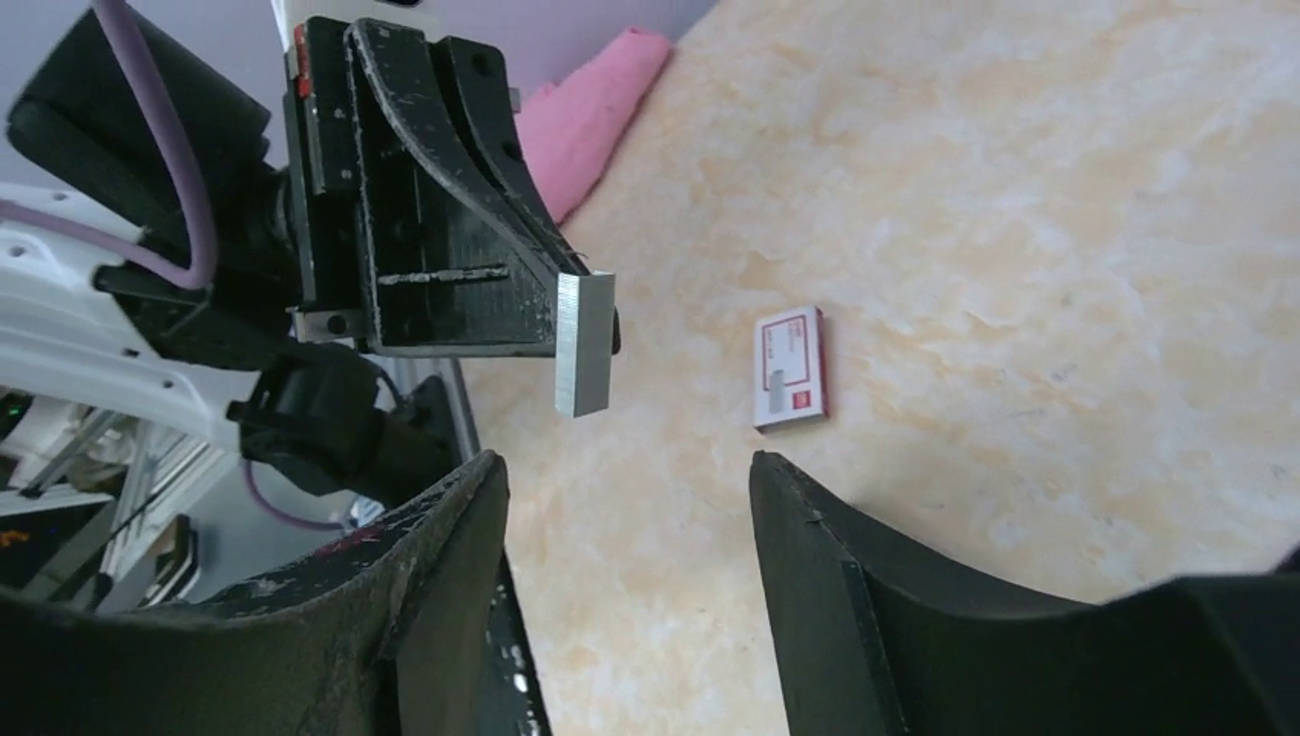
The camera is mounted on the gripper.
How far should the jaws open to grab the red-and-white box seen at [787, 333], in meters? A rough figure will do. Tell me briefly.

About 0.04 metres.

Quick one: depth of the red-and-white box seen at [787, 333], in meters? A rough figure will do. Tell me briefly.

0.37 metres from the camera.

